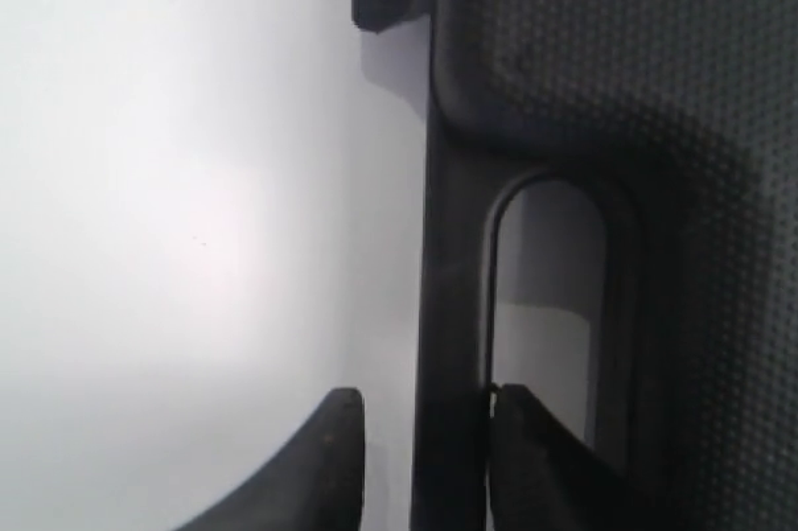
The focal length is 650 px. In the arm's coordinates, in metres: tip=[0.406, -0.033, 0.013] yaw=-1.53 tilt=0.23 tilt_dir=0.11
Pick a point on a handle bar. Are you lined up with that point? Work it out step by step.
Handle bar: at (449, 264)
Where the gripper would land: (429, 459)
Offset right in the image ≈ 0.003 m
Offset up in the image ≈ 0.036 m
Image right, in the arm's axes = (cos(yaw), sin(yaw)) = (cos(-1.53), sin(-1.53)) = (0.041, -0.999)
Image up, in the arm's axes = (-sin(yaw), cos(yaw)) = (0.999, 0.041)
Move = offset right * image right + offset up * image up = 0.003 * (0.041, -0.999) + 0.036 * (0.999, 0.041) = (0.036, -0.002) m
Target = tip + move = (0.406, -0.033) + (0.036, -0.002) = (0.442, -0.035) m
Length of the move = sqrt(0.036^2 + (-0.002)^2) = 0.036 m
Lined up (within 0.02 m)? 0.036 >= 0.02, so no
